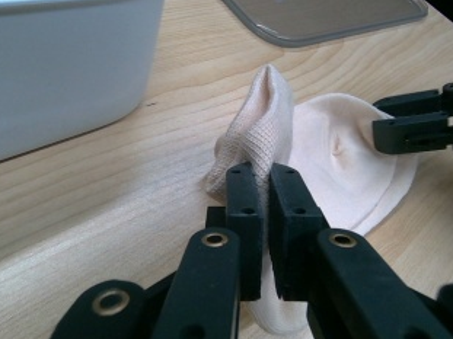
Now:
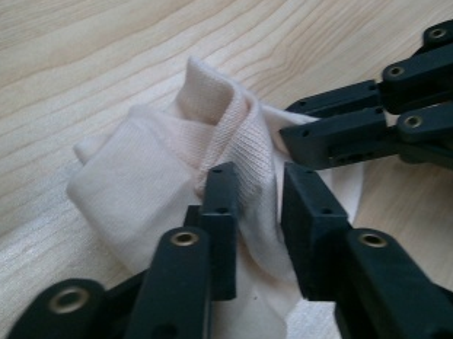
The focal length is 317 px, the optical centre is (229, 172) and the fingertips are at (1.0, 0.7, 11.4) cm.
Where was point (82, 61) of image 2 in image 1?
[208, 85]
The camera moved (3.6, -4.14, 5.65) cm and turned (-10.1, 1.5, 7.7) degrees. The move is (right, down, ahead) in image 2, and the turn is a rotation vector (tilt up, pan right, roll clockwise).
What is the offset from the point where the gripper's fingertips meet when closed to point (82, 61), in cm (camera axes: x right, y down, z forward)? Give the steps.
Match in image 1: (208, 85)
Lens distortion: small
Without the rotation = (208, 85) rotated by (10.1, -1.5, -7.7) degrees = (182, 26)
Shift in x = 182 − 82 = 100 px
Pixels from centre = 182 − 229 = -47 px
Depth = (focal length × move right − pixels from centre × move ahead) / shift = (317 × 3.6 − (-47) × 5.65) / 100 = (1141.2 − (-265.55)) / 100 = 1406.75 / 100 = 14.1 cm
Right of the camera = (x − centre x) × depth / focal length = (82 − 229) × 14.1 / 317 = -6.5 cm
Down from the camera = (y − centre y) × depth / focal length = (61 − 172) × 14.1 / 317 = -4.9 cm
Offset = (right, down, depth) − fingertips = (-6.5, -4.9, 14.1) − (1.0, 0.7, 11.4) = (-7.5, -5.6, 2.7) cm
Between the fingers? no
